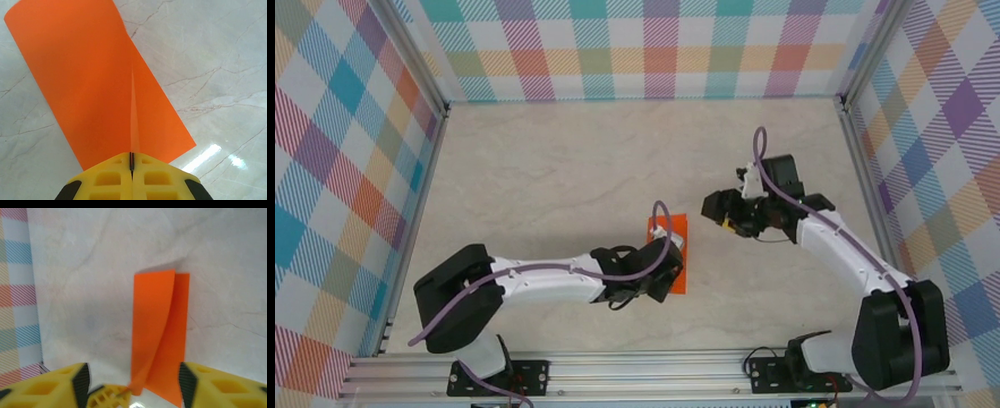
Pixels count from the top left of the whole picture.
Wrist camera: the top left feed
real distance the pinched paper located at (95, 83) to the spot at (159, 38): 74 millimetres.
camera depth of the pinched paper located at (95, 83): 149 millimetres.
the spot at (244, 57) depth (from camera): 159 millimetres.
the spot at (68, 48) distance from viewpoint: 152 millimetres.
Distance (the spot at (164, 128), the spot at (68, 48)): 114 millimetres.
